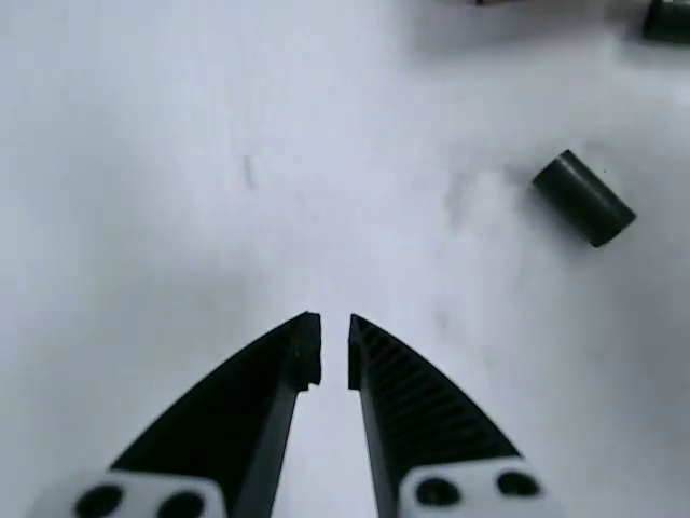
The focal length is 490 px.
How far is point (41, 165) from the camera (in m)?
0.242
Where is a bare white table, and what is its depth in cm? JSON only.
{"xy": [162, 161], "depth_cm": 22.8}
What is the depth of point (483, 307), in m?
0.191
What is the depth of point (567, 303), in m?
0.185
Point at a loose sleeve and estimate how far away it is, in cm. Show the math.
Position in the image: (584, 198)
Edge pixels: (548, 165), (617, 234)
Span in pixels = √((617 − 548)² + (234 − 165)²) = 98 px
Real span ≈ 3.4 cm
Depth = focal length × real span / span in pixels = 490 × 3.4 / 98 = 17.0 cm
